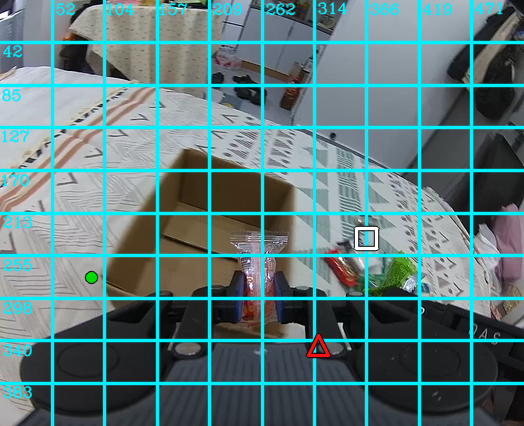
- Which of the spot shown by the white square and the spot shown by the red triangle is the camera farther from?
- the spot shown by the white square
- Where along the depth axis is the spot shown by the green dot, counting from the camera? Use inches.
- 9.1 inches
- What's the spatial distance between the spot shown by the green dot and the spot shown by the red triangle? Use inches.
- 10.9 inches
